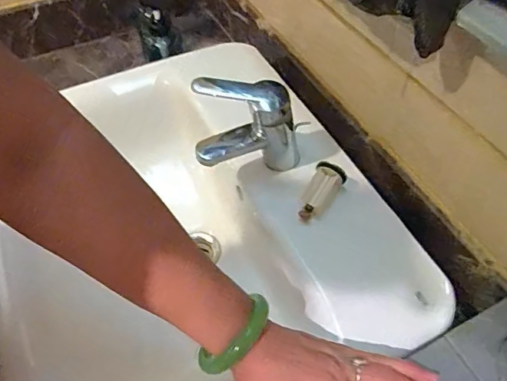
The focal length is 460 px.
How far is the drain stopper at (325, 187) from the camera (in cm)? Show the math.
Endpoints: (333, 163), (306, 222)
True span ≈ 7.5 cm
Apparent span = √((333 - 306)² + (222 - 163)²) = 65 px
Depth = focal length × true span / apparent span = 460 × 7.5 / 65 = 53.1 cm
